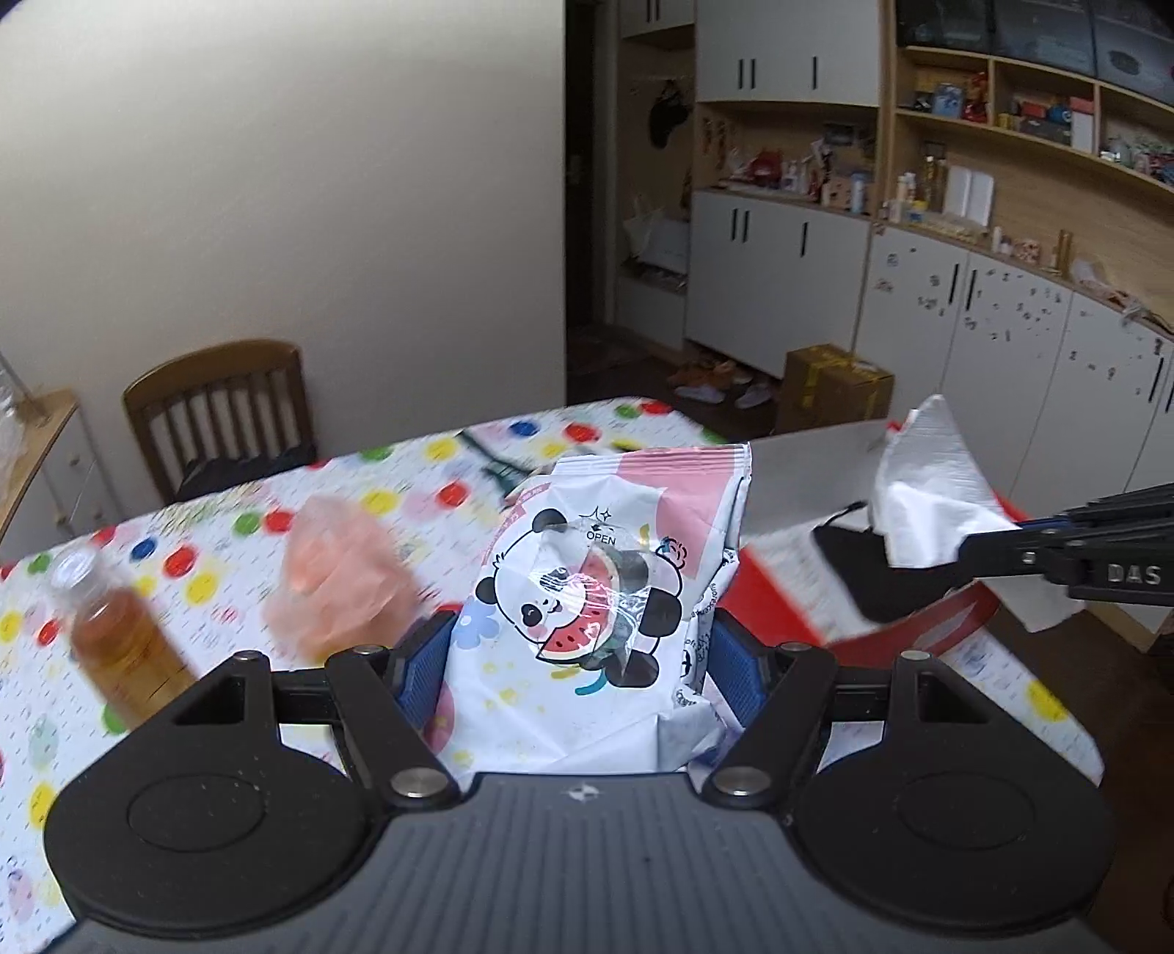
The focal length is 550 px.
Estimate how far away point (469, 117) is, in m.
1.020
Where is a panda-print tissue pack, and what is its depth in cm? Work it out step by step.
Position in the image: (580, 634)
Opposite edges: (467, 601), (709, 627)
Span in the image = sqrt((709 - 467)^2 + (627 - 601)^2) = 243 px
Real span: about 5.8 cm
Distance = focal length * real span / span in the image = 550 * 5.8 / 243 = 13.1 cm
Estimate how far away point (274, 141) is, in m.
0.823
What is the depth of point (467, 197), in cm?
112.0
